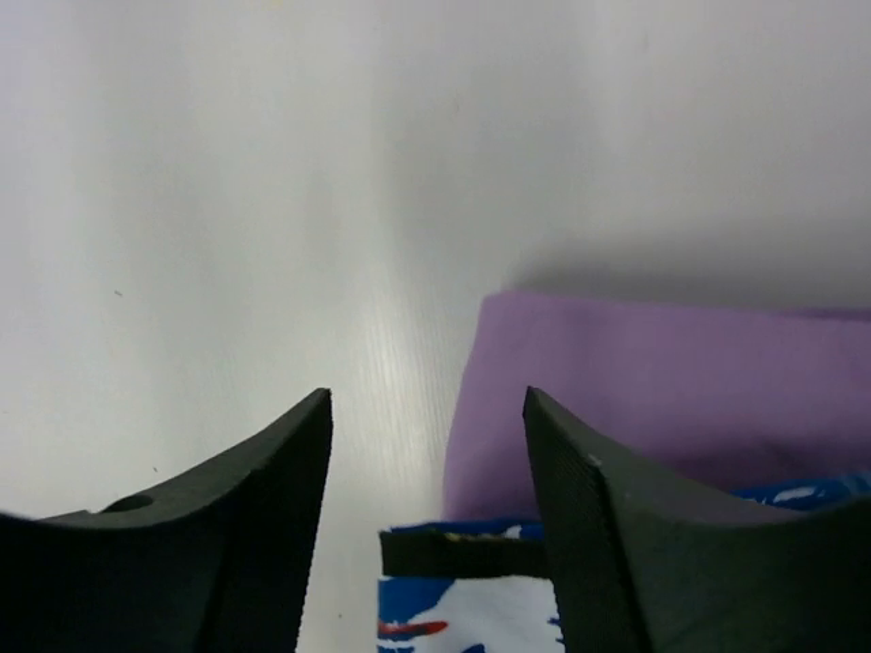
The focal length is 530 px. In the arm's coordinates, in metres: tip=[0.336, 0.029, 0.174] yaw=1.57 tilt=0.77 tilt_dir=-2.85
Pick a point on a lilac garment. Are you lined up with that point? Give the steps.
Lilac garment: at (739, 397)
Going straight down, the gripper lands at: (494, 337)
Offset right in the image ≈ 0.104 m
Offset up in the image ≈ -0.018 m
Image right, in the arm's axes = (cos(yaw), sin(yaw)) = (cos(1.57), sin(1.57)) = (0.001, 1.000)
Image up, in the arm's axes = (-sin(yaw), cos(yaw)) = (-1.000, 0.001)
Move = offset right × image right + offset up × image up = 0.104 × (0.001, 1.000) + (-0.018) × (-1.000, 0.001) = (0.018, 0.104) m
Goal = tip + move = (0.336, 0.029) + (0.018, 0.104) = (0.354, 0.133) m
Length of the move = √(0.018² + 0.104²) = 0.106 m
Lined up (within 0.02 m)? 0.106 ≥ 0.02, so no
